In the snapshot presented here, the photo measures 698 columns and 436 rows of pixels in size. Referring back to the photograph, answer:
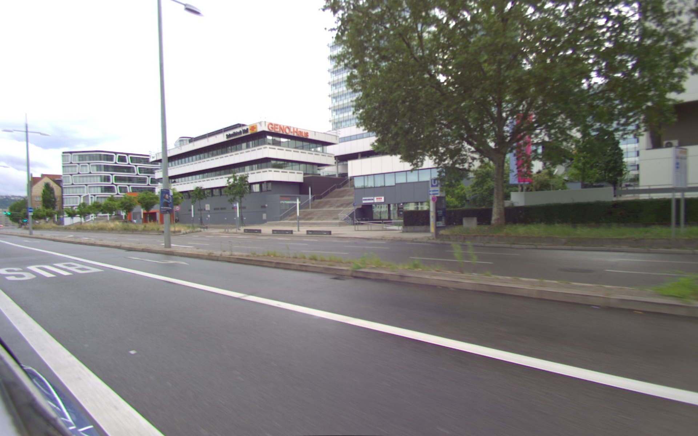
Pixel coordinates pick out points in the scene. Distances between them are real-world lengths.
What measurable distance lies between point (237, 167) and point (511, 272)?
2730 inches

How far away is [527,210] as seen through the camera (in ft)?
79.4

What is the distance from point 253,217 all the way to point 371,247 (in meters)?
52.7

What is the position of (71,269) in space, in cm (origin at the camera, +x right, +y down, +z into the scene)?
(-916, 172, 1220)

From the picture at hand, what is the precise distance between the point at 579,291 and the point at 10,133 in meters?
58.5

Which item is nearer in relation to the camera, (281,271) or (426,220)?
(281,271)

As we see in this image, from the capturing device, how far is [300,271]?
1035cm

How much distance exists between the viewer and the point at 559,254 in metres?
14.4

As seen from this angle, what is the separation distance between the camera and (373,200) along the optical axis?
170ft

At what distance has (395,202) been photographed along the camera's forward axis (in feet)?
163

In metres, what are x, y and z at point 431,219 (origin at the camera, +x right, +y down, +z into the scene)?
(5.99, 0.19, 24.69)

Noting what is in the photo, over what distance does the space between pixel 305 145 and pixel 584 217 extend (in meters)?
57.4

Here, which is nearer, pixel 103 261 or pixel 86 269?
pixel 86 269

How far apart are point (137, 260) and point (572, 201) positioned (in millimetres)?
24802

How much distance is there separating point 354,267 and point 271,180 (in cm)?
5603

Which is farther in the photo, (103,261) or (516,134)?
(516,134)

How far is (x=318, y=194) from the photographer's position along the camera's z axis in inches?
2696

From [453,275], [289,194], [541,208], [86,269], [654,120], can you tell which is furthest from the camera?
[289,194]

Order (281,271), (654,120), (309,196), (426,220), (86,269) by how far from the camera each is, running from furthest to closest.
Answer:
(309,196) > (426,220) > (654,120) > (86,269) > (281,271)

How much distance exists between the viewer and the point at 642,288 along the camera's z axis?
20.9 feet

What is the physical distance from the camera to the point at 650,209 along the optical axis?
20.0 meters

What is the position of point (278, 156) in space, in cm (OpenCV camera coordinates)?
(-1148, -1035, 6381)

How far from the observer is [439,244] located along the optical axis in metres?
20.8
